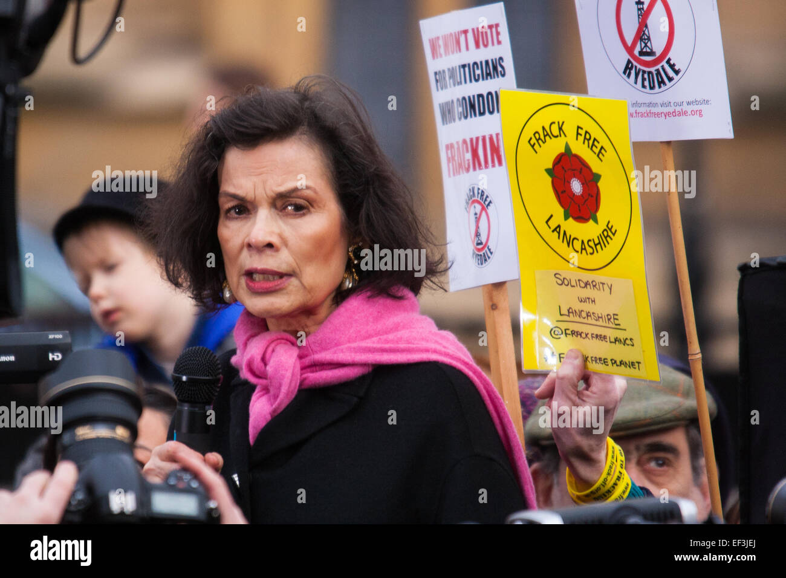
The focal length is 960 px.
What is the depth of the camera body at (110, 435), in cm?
140.2
